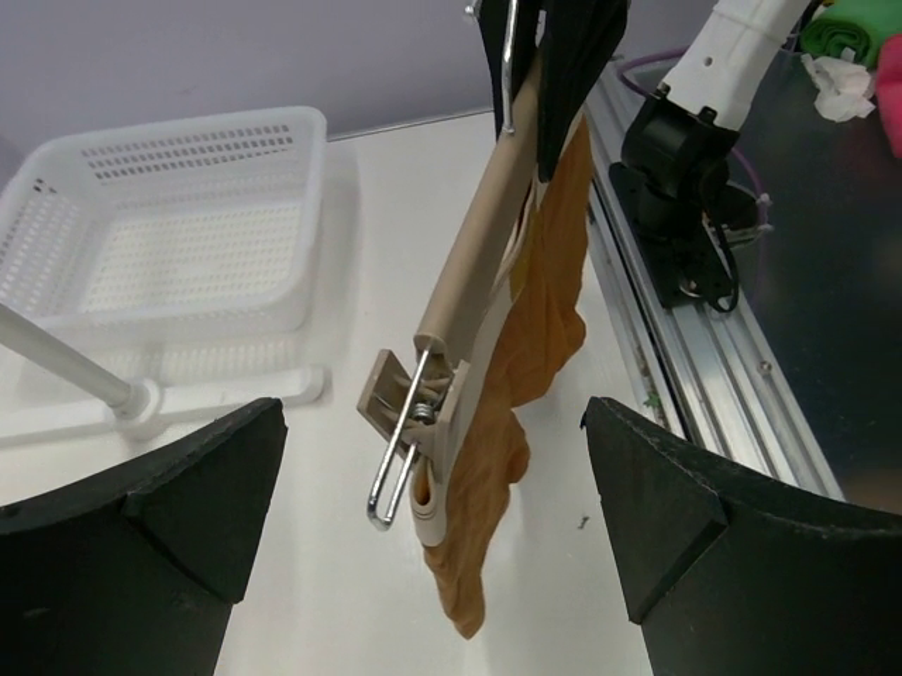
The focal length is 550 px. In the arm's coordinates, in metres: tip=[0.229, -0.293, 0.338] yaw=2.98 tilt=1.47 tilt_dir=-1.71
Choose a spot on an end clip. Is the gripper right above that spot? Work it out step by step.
End clip: at (403, 420)
Where the gripper would land: (444, 431)
Error right in the image ≈ -0.011 m
Error up in the image ≈ 0.002 m
Image right, in the arm's axes = (cos(yaw), sin(yaw)) = (cos(2.98), sin(2.98)) = (-0.987, 0.161)
Image up, in the arm's axes = (-sin(yaw), cos(yaw)) = (-0.161, -0.987)
Move = error right × image right + error up × image up = -0.011 × (-0.987, 0.161) + 0.002 × (-0.161, -0.987) = (0.011, -0.004) m
New position = tip + move = (0.229, -0.293) + (0.011, -0.004) = (0.240, -0.297) m
Length of the move = √(0.011² + (-0.004)²) = 0.012 m
Lined up (within 0.02 m)? 0.012 < 0.02, so yes
